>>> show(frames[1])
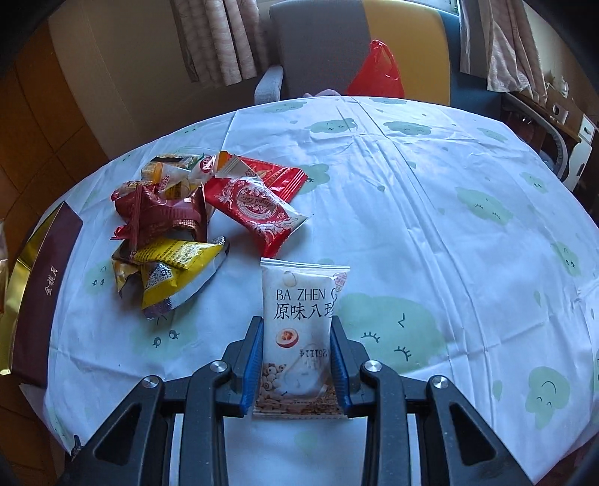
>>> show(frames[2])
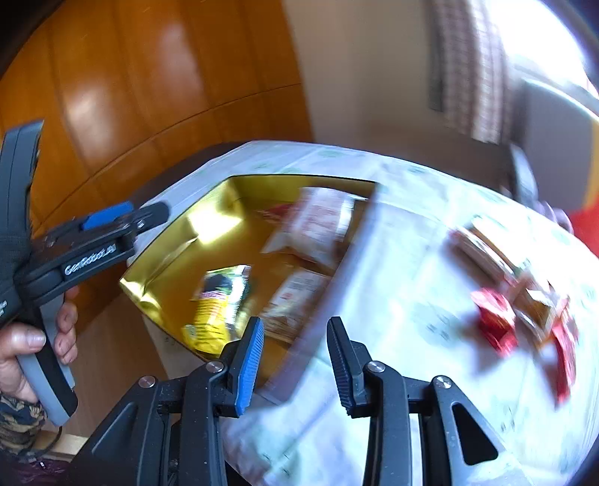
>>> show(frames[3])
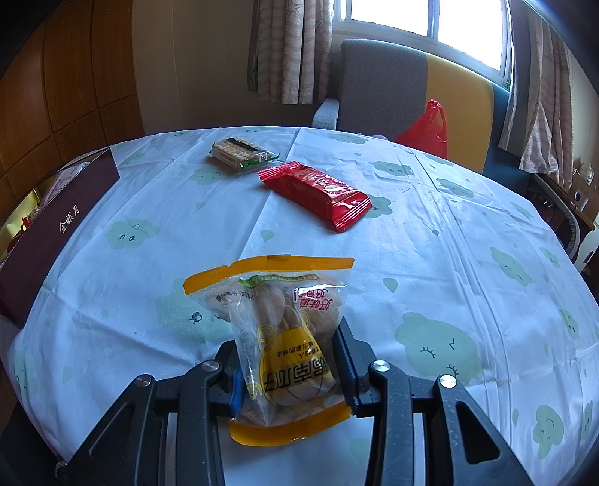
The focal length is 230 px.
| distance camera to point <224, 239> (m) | 0.177 |
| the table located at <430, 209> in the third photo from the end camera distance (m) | 0.164 |
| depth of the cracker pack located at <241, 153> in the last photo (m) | 0.264 |
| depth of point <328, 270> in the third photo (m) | 0.109 |
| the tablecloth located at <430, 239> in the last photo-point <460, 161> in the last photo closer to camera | tablecloth located at <430, 239> in the last photo |
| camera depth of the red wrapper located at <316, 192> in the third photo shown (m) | 0.205 |
